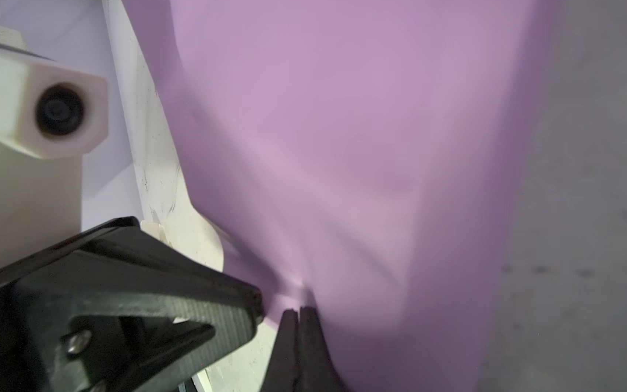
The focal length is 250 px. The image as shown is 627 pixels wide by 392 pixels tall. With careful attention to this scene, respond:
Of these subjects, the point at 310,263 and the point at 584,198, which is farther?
the point at 310,263

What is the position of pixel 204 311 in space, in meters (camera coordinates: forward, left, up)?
(0.091, 0.040, -0.039)

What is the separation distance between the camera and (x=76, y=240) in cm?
10.8

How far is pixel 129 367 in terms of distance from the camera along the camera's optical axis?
0.341 ft

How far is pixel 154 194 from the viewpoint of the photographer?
38.3cm

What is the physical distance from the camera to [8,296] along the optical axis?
0.076 metres

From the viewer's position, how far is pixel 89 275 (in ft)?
0.283

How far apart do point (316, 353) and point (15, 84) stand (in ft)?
0.394

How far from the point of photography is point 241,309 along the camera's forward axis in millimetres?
93

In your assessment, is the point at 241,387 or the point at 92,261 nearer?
the point at 92,261

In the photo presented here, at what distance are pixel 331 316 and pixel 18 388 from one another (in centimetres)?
11.0

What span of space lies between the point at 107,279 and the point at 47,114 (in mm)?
59

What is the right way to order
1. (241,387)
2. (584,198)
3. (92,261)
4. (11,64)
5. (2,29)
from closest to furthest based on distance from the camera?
(584,198) → (11,64) → (92,261) → (241,387) → (2,29)

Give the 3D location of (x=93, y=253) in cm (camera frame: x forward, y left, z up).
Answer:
(10.5, 9.7, -2.4)

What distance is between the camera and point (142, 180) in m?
0.481

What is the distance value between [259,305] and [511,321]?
0.080m

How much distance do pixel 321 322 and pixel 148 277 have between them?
0.220ft

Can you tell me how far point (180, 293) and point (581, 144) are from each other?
111mm

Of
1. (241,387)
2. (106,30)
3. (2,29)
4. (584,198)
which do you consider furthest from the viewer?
(106,30)

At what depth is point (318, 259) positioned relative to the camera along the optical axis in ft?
0.292

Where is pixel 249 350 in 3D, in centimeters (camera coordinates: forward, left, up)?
(17.2, 4.4, -9.8)

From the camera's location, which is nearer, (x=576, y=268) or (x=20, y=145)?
(x=576, y=268)

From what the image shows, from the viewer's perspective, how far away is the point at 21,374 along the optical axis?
0.082 metres
